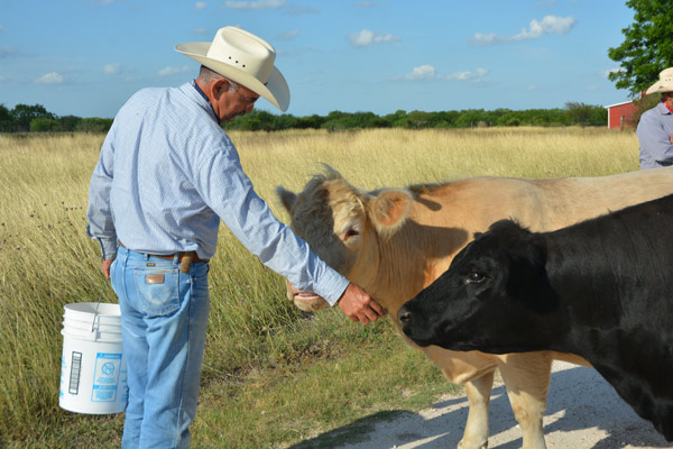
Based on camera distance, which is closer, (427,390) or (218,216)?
(218,216)

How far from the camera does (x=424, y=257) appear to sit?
13.9 feet

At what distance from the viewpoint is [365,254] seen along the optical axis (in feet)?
13.2

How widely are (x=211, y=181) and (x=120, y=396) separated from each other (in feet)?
5.09

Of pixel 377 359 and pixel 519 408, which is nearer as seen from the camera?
pixel 519 408

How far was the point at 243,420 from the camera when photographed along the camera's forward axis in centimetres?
484

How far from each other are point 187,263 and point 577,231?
1.95 m

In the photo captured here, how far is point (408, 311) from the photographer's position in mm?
3061

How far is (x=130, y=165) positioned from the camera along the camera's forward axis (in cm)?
306

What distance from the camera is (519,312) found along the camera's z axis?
9.73 feet

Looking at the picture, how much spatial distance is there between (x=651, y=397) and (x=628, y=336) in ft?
1.06

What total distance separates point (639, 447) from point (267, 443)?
8.71ft

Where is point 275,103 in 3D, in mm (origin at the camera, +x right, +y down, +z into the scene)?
(-334, -658, 3377)

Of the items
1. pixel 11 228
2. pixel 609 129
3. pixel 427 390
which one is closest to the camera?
pixel 427 390

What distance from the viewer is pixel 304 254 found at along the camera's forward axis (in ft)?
9.57

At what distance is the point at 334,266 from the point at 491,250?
3.89 ft

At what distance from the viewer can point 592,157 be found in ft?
53.1

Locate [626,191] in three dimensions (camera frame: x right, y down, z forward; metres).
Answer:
(1.91, -0.22, 4.09)

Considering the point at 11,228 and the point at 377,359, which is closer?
the point at 377,359

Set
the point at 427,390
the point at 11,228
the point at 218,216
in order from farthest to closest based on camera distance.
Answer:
the point at 11,228 > the point at 427,390 > the point at 218,216

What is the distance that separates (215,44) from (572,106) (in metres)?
71.0

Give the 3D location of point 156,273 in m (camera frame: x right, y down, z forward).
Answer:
(-0.88, 0.24, 3.03)

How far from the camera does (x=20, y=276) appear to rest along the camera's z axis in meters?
6.42
